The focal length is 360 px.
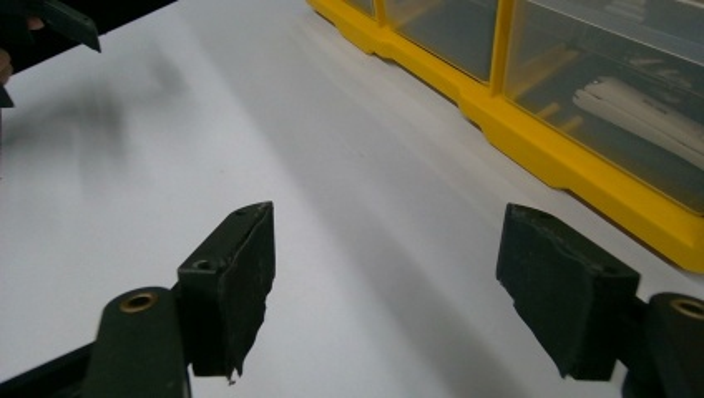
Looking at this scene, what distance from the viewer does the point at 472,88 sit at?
22.5cm

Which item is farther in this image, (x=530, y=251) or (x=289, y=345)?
(x=289, y=345)

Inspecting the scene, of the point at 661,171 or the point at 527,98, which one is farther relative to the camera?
the point at 527,98

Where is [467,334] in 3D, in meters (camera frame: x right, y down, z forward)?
(0.053, 0.062, 0.165)

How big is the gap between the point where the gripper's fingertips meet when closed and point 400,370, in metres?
0.088

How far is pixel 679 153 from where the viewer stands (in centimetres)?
14.3

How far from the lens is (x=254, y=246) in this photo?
0.085 m

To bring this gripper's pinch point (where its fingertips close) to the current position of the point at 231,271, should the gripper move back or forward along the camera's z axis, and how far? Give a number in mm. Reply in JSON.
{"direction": "back", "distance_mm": 42}

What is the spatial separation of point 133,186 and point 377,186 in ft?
0.643

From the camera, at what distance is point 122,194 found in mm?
280

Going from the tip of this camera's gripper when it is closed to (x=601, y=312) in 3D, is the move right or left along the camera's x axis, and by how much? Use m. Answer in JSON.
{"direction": "right", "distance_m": 0.039}

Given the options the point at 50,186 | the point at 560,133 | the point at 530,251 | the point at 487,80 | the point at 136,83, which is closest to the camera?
the point at 530,251

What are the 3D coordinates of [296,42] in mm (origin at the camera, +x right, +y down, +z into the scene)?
(-55, -155, 357)

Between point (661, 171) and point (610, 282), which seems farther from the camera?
point (661, 171)

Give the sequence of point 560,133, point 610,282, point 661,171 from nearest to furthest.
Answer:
point 610,282 < point 661,171 < point 560,133

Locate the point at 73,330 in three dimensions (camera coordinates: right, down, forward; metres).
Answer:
(-0.167, 0.080, 0.216)

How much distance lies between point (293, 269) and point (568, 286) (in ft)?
0.506

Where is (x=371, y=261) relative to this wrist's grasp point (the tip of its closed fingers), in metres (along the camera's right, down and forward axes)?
(0.002, 0.028, 0.085)

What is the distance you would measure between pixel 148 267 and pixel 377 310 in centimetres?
15.2

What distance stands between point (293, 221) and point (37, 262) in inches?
7.64

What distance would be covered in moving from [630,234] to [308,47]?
29.6cm

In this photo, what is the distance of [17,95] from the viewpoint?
0.426 metres

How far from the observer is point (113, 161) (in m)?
0.308

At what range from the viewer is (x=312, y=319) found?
0.186 meters

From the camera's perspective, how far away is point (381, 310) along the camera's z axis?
0.591ft

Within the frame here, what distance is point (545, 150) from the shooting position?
7.40 inches

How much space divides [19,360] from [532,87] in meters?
0.331
